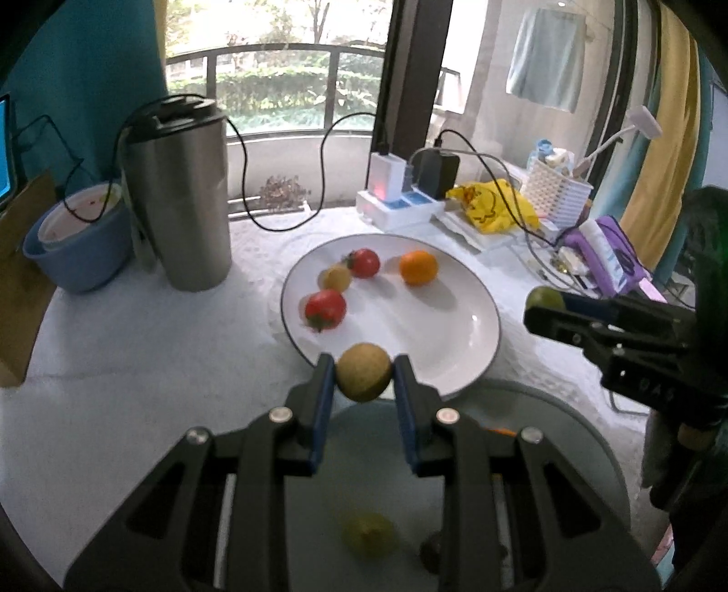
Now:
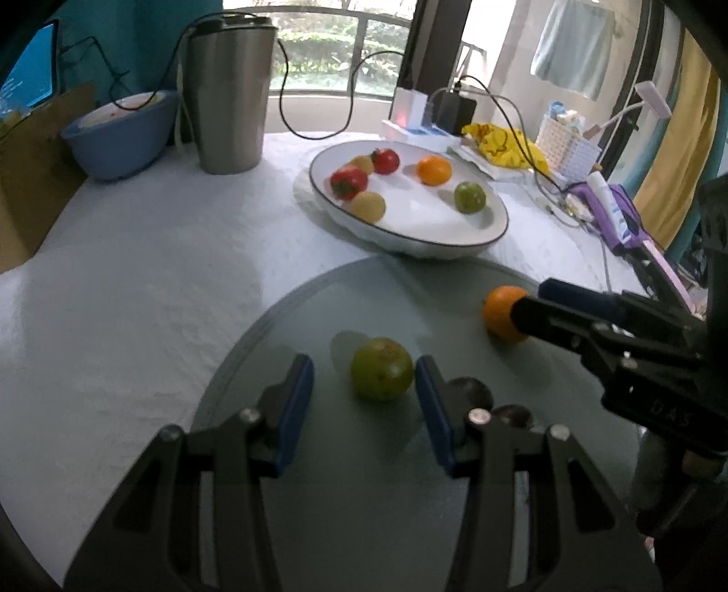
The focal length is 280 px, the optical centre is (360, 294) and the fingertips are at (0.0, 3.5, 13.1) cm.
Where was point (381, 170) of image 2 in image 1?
[361, 275]
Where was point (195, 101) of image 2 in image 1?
[148, 219]
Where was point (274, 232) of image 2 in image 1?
[252, 379]
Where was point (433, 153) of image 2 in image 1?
[416, 242]
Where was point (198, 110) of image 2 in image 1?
[152, 230]
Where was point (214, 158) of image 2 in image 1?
[180, 276]
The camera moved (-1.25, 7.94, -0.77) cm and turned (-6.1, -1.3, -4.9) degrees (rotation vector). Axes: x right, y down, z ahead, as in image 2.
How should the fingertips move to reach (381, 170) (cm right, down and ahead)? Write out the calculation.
Same point in image 1: (361, 275)
Lens distortion: too large to triangulate
Estimated depth ≈ 26.0 cm
Right of the camera ≈ 2.1 cm
Down from the camera ≈ -12.3 cm
From the fingertips = (right, down, depth) - fingertips = (2.1, -12.3, 26.0) - (0.0, 3.5, 13.1) = (2.1, -15.8, 12.9) cm
Between the fingers? no
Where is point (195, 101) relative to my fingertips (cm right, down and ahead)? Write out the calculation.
Same point in image 1: (148, 219)
Lens distortion: too large to triangulate
Estimated depth ≈ 17.2 cm
Right of the camera ≈ -14.7 cm
Down from the camera ≈ -17.2 cm
From the fingertips = (right, down, depth) - fingertips = (-14.7, -17.2, 17.2) - (0.0, 3.5, 13.1) = (-14.7, -20.7, 4.1) cm
Between the fingers? no
